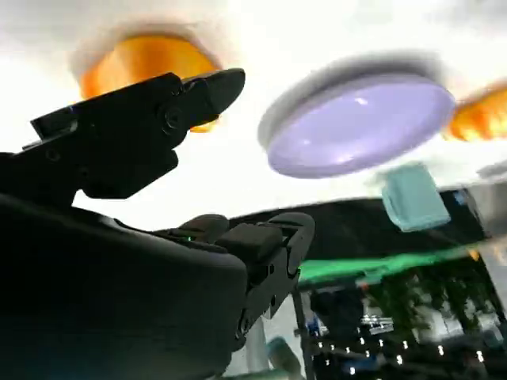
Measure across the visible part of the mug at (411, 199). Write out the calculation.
Real size ~ 8.6 cm
Edges: (387, 211), (435, 188)
Apparent size = sqrt((435 - 387)**2 + (211 - 188)**2) = 53 px
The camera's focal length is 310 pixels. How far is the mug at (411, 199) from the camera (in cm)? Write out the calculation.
Depth = focal length * real size / apparent size = 310 * 8.6 / 53 = 50.3 cm
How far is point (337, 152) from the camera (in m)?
0.40
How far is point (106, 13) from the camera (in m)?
0.18
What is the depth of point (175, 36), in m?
0.20
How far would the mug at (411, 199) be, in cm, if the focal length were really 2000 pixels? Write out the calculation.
Depth = focal length * real size / apparent size = 2000 * 8.6 / 53 = 324.5 cm
